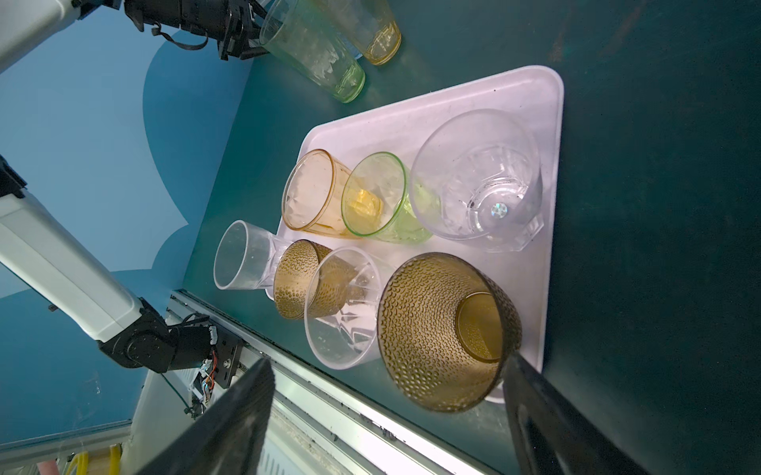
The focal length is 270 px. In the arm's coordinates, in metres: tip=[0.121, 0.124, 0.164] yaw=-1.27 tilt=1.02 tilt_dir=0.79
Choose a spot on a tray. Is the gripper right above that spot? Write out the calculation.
Tray: at (524, 91)
Spot straight below the gripper: (499, 350)
Gap right in the image ≈ 0.057 m
Gap up in the image ≈ 0.212 m
Image right, in the arm's axes = (cos(yaw), sin(yaw)) = (cos(-1.27), sin(-1.27)) = (0.296, -0.955)
Image up, in the arm's axes = (-sin(yaw), cos(yaw)) = (0.955, 0.296)
Move = gap right × image right + gap up × image up = 0.057 × (0.296, -0.955) + 0.212 × (0.955, 0.296) = (0.219, 0.008) m
Goal = tip + move = (0.121, 0.124) + (0.219, 0.008) = (0.340, 0.132) m
Length of the move = √(0.219² + 0.008²) = 0.219 m
Lined up (within 0.02 m)? 0.219 ≥ 0.02, so no
